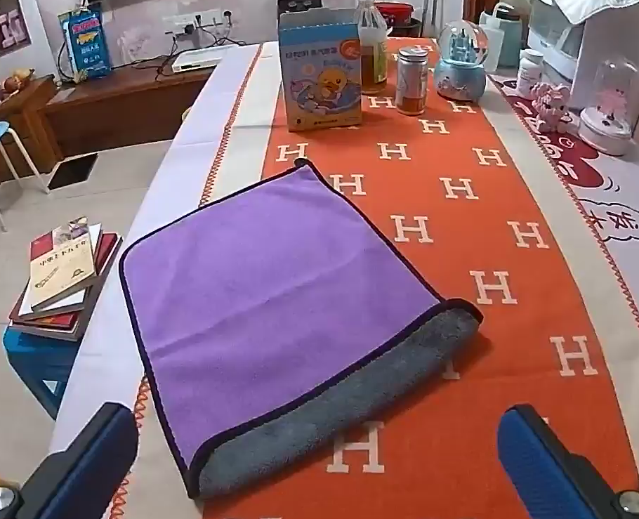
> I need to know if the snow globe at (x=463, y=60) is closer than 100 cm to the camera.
yep
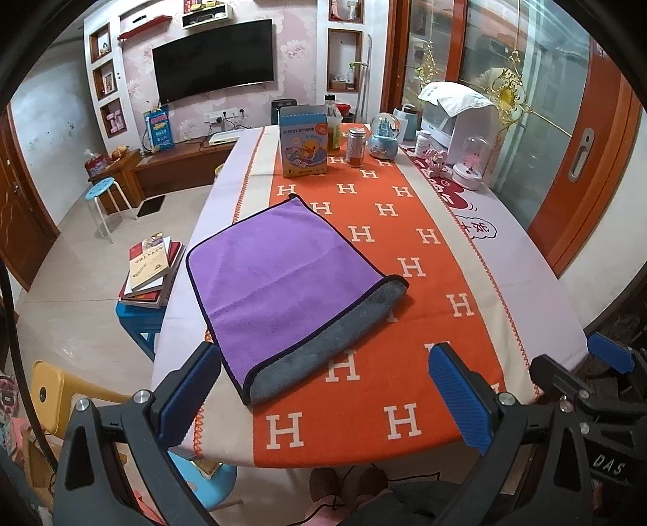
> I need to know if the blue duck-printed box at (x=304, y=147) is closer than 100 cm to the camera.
yep
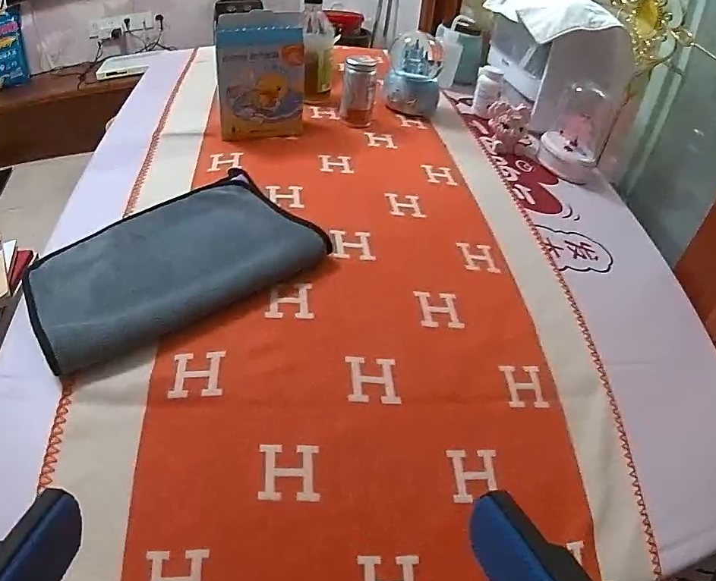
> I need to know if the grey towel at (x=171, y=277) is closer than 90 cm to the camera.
yep
